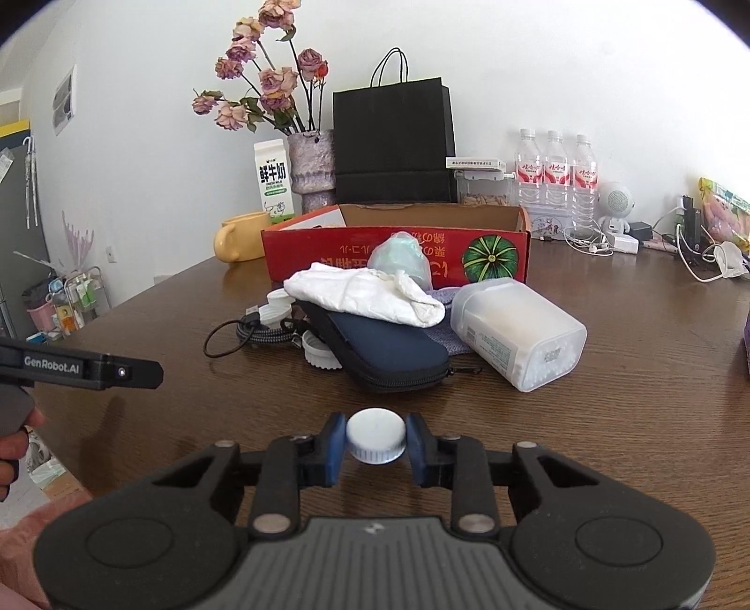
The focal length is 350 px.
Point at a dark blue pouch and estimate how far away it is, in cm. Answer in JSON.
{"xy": [389, 347], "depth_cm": 20.4}
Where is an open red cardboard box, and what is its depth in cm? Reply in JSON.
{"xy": [328, 248], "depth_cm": 39.8}
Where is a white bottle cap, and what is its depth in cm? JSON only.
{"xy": [376, 434], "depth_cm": 12.7}
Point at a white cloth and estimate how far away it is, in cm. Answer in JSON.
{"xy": [366, 296], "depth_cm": 23.6}
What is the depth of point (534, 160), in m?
0.611
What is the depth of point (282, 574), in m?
0.043
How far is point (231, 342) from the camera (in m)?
0.305
